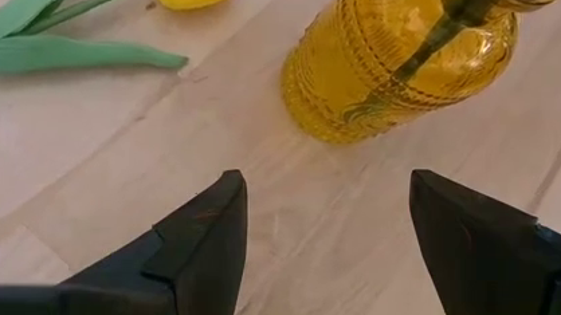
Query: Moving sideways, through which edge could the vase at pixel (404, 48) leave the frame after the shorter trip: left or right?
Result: right
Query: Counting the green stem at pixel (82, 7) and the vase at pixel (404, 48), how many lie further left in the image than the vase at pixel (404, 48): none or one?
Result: one
